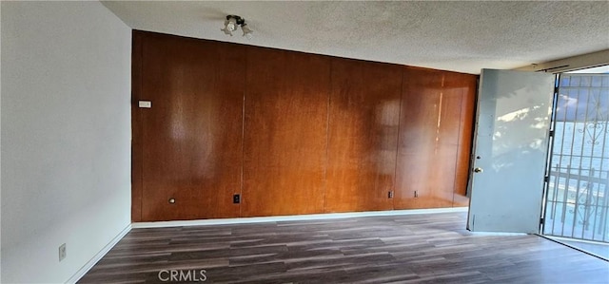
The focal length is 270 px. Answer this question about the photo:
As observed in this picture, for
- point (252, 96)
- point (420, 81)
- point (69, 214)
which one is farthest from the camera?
point (420, 81)

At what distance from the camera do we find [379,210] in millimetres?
4125

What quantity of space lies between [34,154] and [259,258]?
6.19 ft

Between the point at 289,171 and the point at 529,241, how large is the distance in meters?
3.10

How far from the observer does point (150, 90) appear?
3.09 metres

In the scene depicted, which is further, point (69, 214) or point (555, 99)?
point (555, 99)

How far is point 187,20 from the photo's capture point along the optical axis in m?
2.61

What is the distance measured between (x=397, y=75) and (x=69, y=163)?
12.7 feet

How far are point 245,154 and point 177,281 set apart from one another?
163 centimetres

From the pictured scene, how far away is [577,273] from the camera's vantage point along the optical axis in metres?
2.59

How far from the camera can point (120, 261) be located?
246 centimetres

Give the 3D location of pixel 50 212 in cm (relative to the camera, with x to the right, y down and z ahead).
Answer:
(-174, 48, 186)

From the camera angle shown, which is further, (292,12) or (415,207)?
(415,207)

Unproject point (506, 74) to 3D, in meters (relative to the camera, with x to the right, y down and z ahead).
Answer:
(2.54, -0.85, 3.39)

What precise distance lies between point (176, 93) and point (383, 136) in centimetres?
285

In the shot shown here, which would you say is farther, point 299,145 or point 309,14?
point 299,145

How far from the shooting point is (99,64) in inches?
93.9

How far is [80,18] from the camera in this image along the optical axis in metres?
2.09

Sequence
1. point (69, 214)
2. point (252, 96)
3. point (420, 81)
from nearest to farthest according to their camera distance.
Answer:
point (69, 214)
point (252, 96)
point (420, 81)

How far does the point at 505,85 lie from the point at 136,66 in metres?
4.43

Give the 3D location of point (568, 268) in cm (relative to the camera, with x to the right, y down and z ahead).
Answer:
(262, 125, 268)

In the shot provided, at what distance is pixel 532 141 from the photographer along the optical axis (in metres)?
3.47

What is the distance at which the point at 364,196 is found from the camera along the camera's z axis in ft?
13.2
